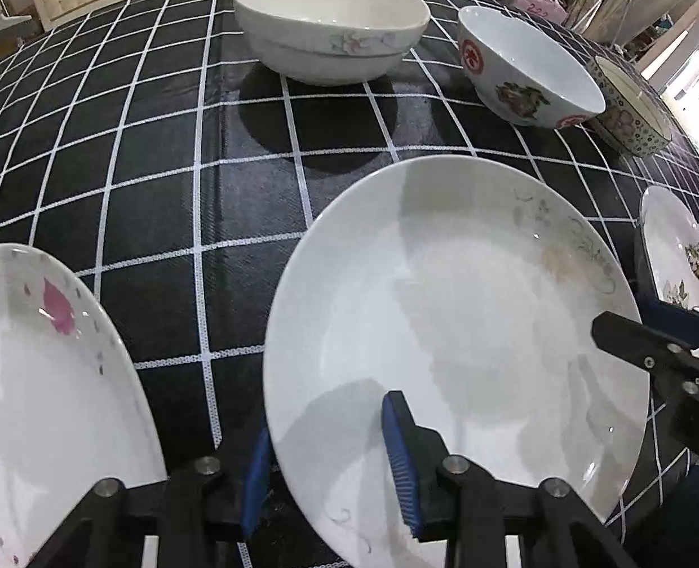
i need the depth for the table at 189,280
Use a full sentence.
The distance between the lens and the table at 189,280 is 13.3 cm.
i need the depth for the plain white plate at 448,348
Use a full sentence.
The distance between the lens and the plain white plate at 448,348 is 13.4 cm.
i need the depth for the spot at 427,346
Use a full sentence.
The distance between the lens and the spot at 427,346 is 13.2 cm.
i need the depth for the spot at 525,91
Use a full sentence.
The distance between the lens and the spot at 525,91 is 15.7 cm.
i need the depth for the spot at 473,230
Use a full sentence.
The distance between the lens and the spot at 473,230 is 15.0 cm.
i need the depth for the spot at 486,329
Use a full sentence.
The distance between the lens and the spot at 486,329 is 14.0 cm.
